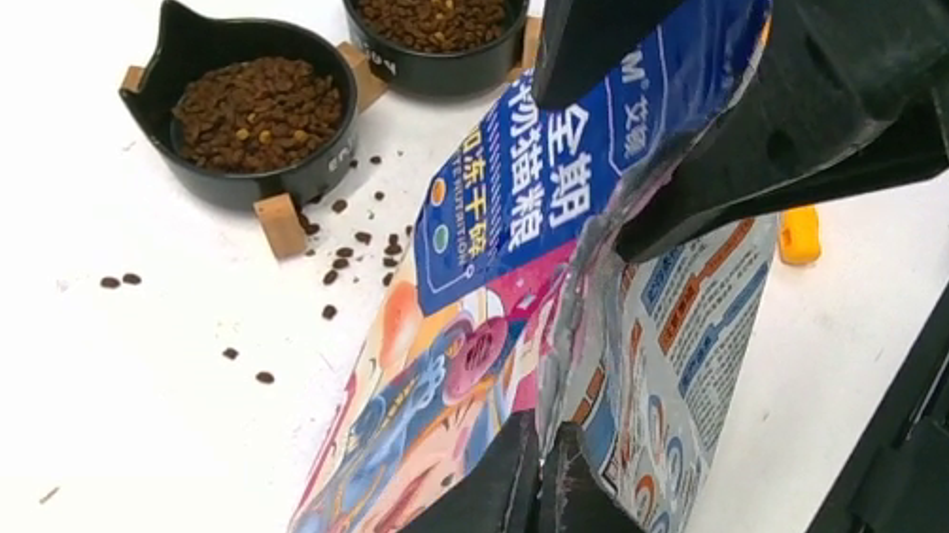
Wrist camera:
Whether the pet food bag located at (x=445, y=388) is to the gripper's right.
no
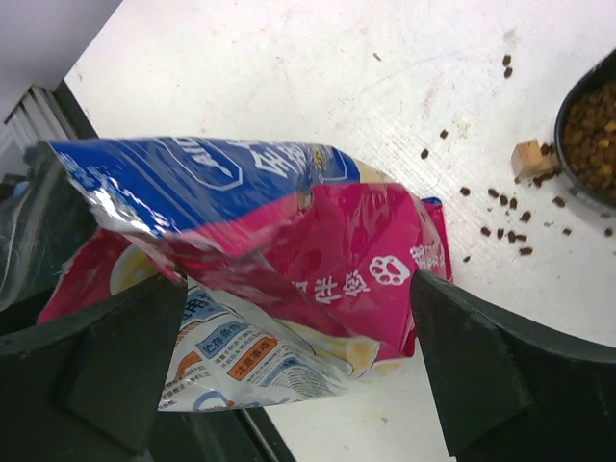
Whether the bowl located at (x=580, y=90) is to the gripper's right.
yes
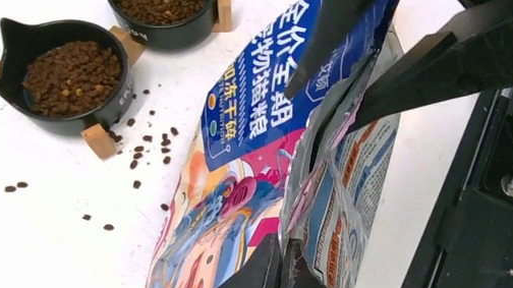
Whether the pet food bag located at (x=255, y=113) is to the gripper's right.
no
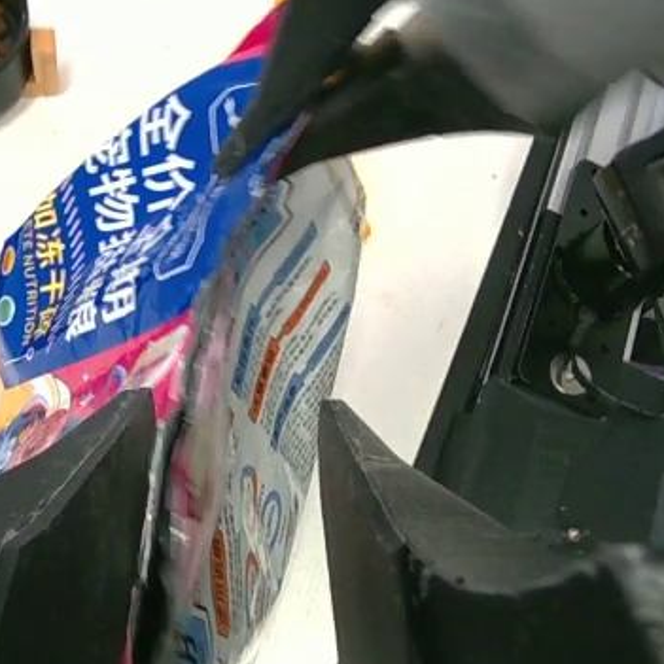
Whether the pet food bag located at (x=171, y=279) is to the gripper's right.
no
